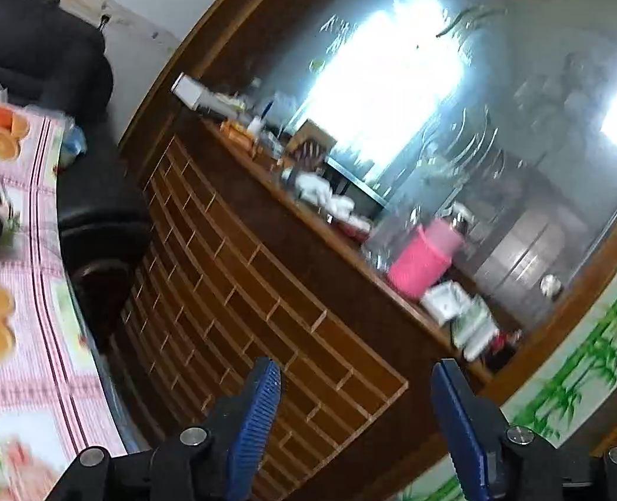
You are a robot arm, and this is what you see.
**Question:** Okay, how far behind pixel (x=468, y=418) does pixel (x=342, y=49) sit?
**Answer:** 91 cm

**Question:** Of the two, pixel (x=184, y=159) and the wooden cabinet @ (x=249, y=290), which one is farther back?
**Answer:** pixel (x=184, y=159)

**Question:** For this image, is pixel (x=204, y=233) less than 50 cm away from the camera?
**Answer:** no

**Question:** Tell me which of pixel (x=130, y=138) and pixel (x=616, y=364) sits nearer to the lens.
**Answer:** pixel (x=616, y=364)

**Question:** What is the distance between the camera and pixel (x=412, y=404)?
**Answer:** 59 cm

